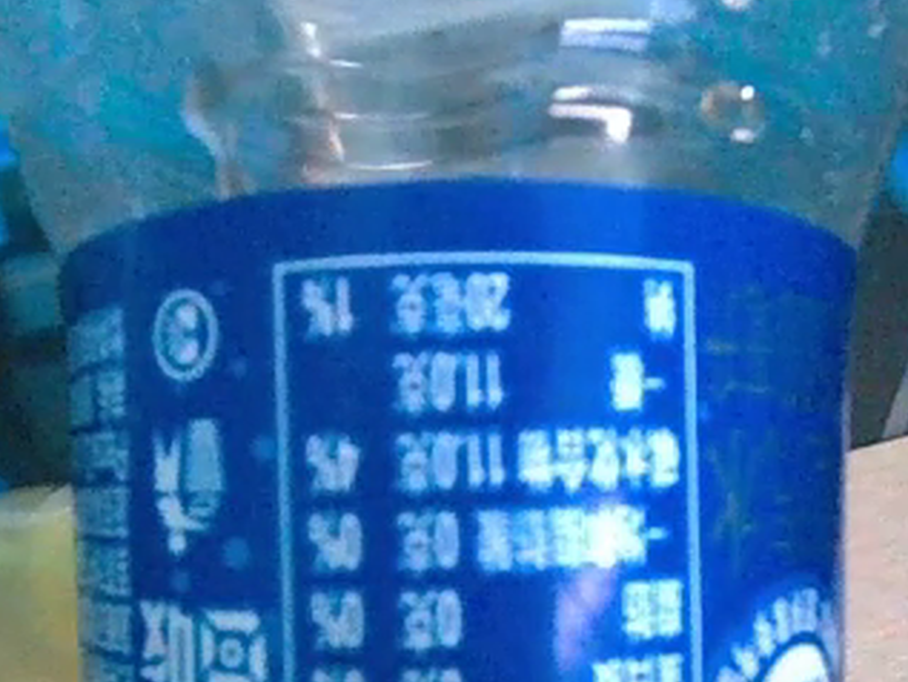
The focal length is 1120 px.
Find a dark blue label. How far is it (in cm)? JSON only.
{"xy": [456, 474], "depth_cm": 5.0}
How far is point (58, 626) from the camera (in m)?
0.308
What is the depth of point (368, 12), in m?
0.064
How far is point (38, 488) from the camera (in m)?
0.505
